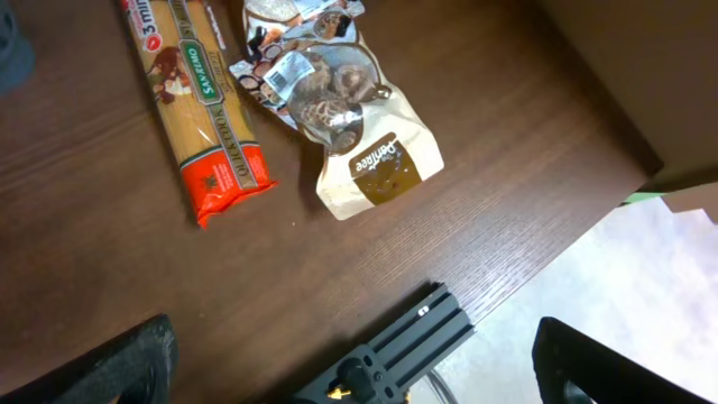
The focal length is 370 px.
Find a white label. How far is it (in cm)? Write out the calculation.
Location: (293, 67)
Edges: (273, 89), (304, 58)
Apparent size = √((304 - 273)² + (89 - 58)²) = 44 px
Real size ≈ 4.8 cm
Depth = focal length · real size / apparent size = 370 · 4.8 / 44 = 40.4 cm
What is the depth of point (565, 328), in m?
0.083
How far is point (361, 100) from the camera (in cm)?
40.1
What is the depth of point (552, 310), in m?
1.270
